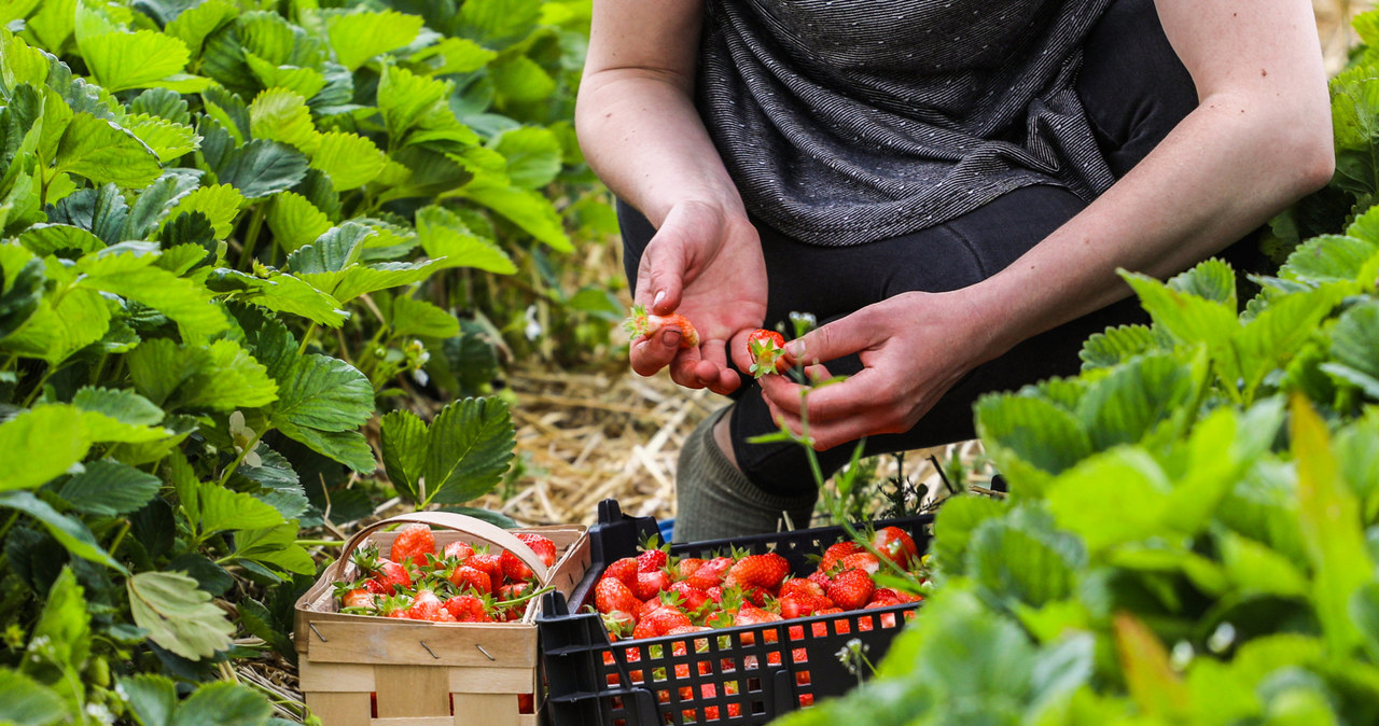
the wooden slat at [423, 643] ↔ the basket handle at [454, 525] distance - 0.1 m
estimated depth of the basket handle - 1.2 m
the wooden slat at [423, 643] distance from viewpoint - 1.2 m
the surface at [883, 84] vs the surface at [156, 526] nearer - The surface at [156, 526]
the surface at [353, 35] distance to camera - 1.6 m
the surface at [133, 47] depth value - 1.3 m
direct distance the surface at [156, 526]–the surface at [133, 47] - 0.4 m
